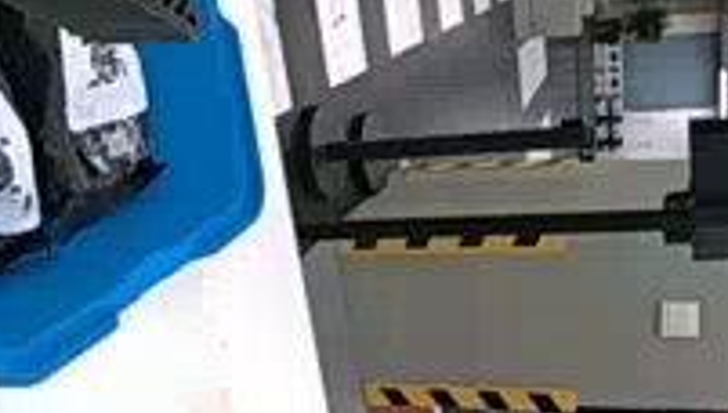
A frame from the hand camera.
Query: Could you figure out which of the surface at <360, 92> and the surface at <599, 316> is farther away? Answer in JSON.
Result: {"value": "surface at <360, 92>"}
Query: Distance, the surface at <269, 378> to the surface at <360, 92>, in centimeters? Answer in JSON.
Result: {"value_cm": 253}
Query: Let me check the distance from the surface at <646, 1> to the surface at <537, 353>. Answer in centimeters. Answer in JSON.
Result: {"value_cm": 1065}
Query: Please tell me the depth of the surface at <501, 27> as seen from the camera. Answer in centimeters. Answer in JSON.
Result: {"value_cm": 617}
